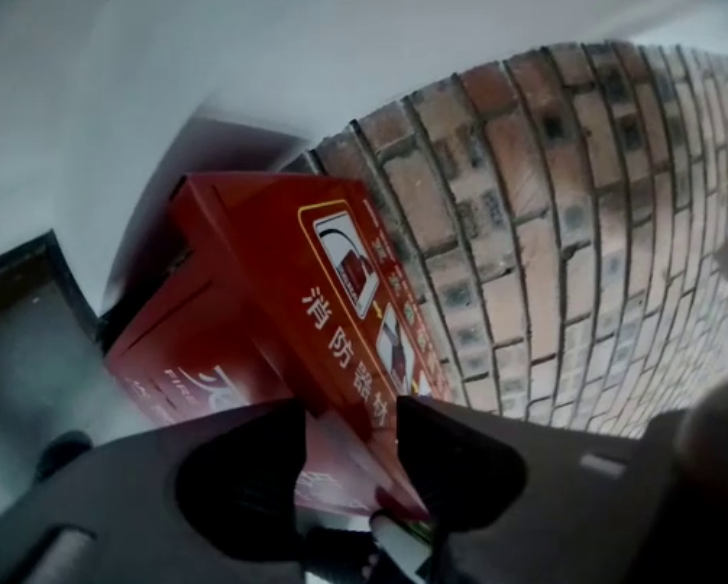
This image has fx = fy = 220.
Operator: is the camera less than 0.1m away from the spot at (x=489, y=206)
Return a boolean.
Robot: false
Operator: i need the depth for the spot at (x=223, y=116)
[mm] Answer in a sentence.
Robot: From the viewpoint of this photo, the spot at (x=223, y=116) is 107mm away.
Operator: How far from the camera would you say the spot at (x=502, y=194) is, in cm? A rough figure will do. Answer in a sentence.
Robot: Along the camera's viewing axis, the spot at (x=502, y=194) is 22cm out.
